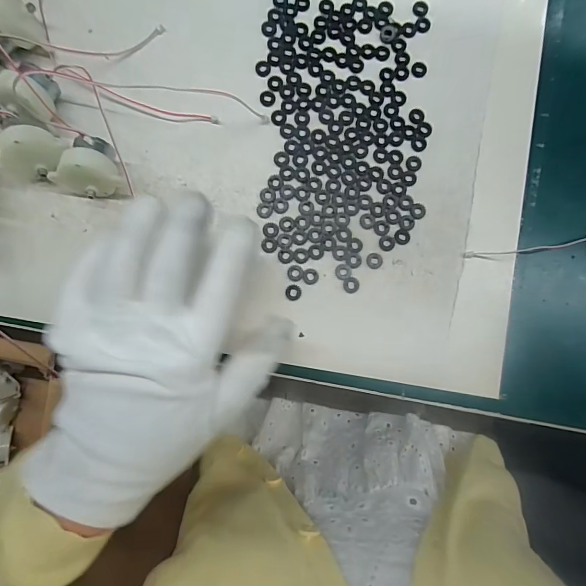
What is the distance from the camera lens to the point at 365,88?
259 mm

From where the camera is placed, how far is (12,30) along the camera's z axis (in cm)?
23.3

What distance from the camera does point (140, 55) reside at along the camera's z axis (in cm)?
25.8

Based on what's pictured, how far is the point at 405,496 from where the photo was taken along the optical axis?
0.251 m

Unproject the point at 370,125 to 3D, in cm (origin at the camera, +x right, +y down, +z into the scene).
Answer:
(5.3, -11.5, 25.9)

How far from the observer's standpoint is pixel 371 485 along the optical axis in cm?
26.5

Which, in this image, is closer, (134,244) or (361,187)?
(134,244)

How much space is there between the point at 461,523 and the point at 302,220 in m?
0.211

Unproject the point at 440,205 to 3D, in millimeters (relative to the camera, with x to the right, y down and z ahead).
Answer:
(101, -59, 257)

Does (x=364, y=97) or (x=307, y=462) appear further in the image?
(x=307, y=462)

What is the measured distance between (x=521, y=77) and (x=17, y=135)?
328mm

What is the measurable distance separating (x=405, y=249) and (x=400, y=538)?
17.5 cm

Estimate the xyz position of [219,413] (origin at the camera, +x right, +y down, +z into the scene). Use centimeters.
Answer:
(-4.0, 6.5, 20.5)

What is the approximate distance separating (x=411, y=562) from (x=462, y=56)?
320mm

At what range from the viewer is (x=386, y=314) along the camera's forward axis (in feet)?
0.822

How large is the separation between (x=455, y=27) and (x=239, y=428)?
373mm

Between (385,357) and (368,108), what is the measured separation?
0.169 meters

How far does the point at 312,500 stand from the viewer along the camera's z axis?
0.852 feet

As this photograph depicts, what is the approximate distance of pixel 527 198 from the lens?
0.853 feet

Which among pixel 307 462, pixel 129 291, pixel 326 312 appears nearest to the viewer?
pixel 129 291

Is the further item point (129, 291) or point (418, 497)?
point (418, 497)

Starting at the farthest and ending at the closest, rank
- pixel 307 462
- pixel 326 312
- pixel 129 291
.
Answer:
pixel 307 462
pixel 326 312
pixel 129 291

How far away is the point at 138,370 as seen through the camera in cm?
18.7
